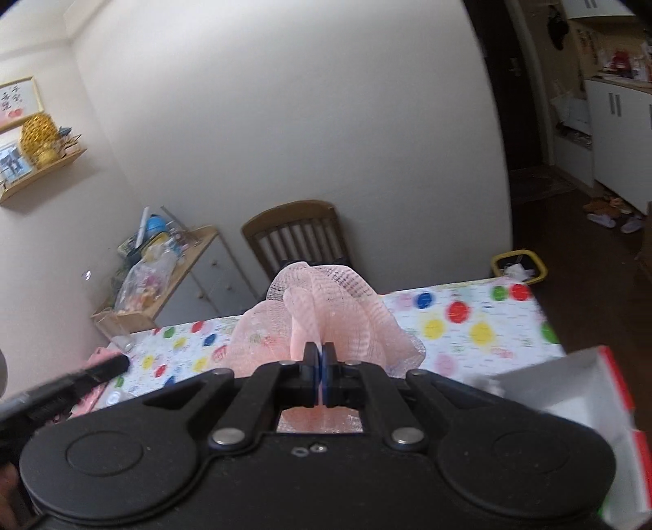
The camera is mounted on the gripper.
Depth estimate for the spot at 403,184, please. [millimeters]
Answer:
It's 1083 mm away.
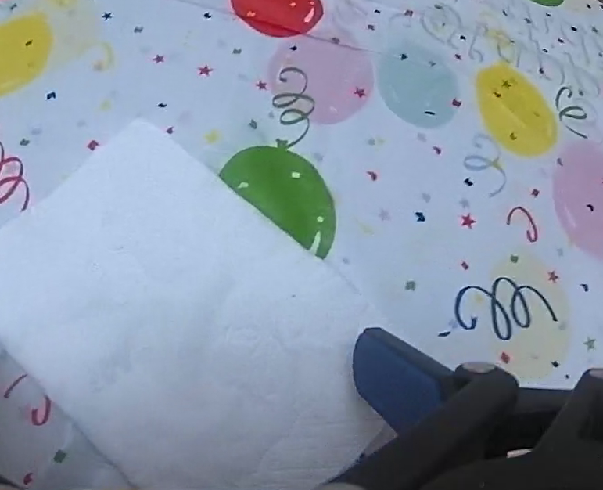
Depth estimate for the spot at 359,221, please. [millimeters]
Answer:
It's 189 mm away.
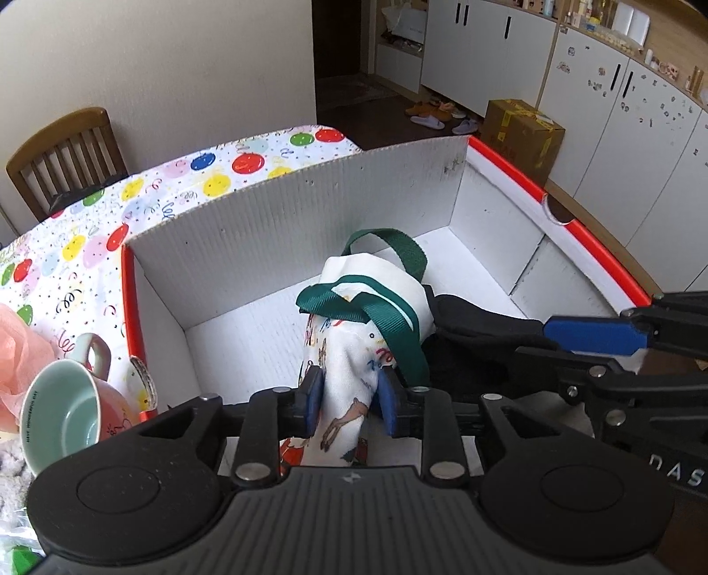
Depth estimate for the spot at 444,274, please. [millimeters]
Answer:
It's 281 mm away.
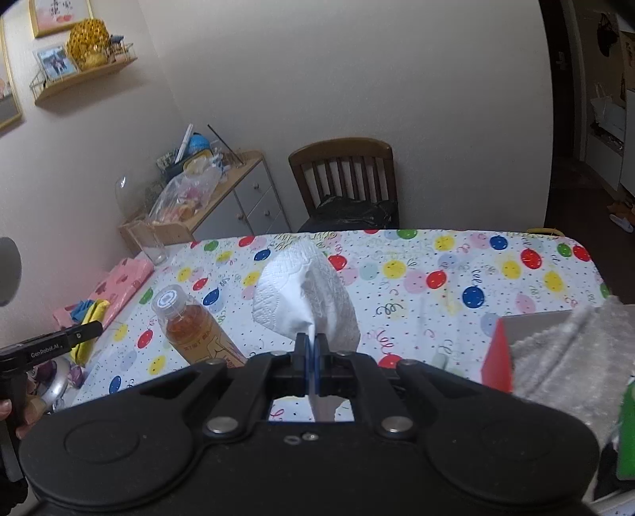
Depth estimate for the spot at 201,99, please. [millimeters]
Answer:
It's 1068 mm away.
